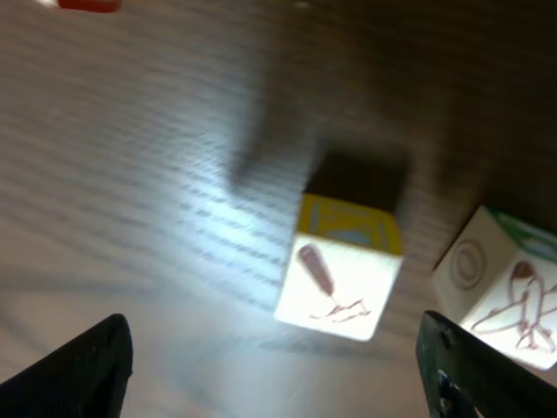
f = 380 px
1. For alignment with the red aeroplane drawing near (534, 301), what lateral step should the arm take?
right by 0.070 m
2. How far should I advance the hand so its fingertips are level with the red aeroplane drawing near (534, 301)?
0.007 m
